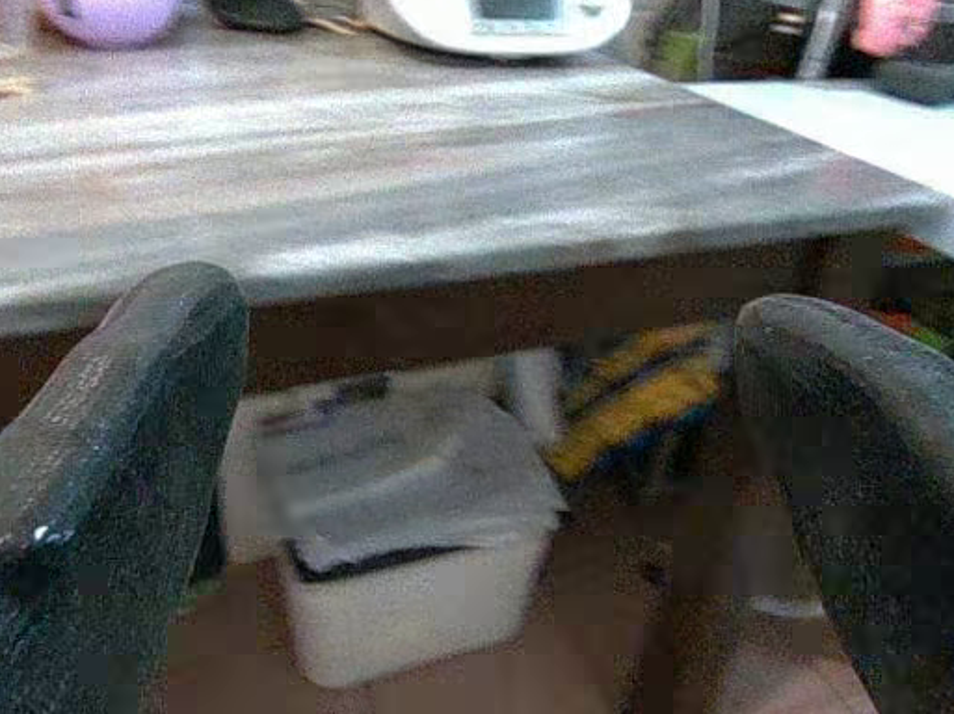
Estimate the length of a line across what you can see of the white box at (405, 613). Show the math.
Real span ≈ 28.4 cm
Edge pixels: (291, 622), (526, 605)
Apparent span = √((526 − 291)² + (622 − 605)²) = 236 px
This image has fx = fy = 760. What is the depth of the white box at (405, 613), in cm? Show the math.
Distance = focal length × real span / apparent span = 760 × 28.4 / 236 = 91.5 cm
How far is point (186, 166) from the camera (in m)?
0.449
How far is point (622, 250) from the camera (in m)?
0.409
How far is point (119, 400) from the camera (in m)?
0.067
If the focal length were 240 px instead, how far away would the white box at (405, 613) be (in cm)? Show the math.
Distance = focal length × real span / apparent span = 240 × 28.4 / 236 = 28.9 cm
